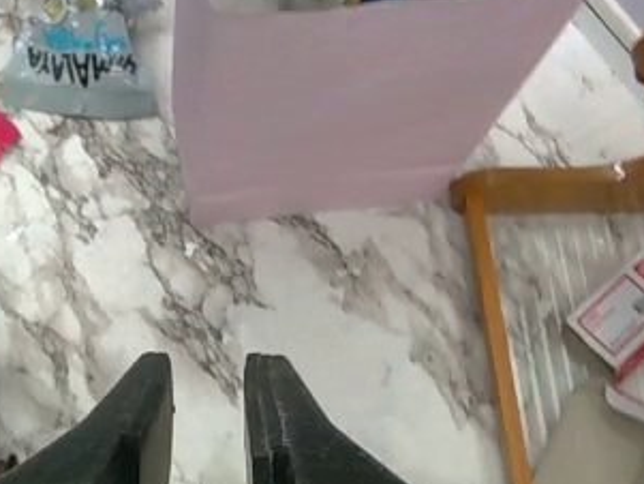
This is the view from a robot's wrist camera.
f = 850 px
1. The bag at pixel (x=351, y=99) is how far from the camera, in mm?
372 millimetres.
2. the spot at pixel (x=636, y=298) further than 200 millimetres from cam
Yes.
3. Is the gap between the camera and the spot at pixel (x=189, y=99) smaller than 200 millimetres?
No.
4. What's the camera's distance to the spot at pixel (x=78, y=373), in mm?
434 millimetres.
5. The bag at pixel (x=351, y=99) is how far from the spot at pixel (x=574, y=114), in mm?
234 millimetres.
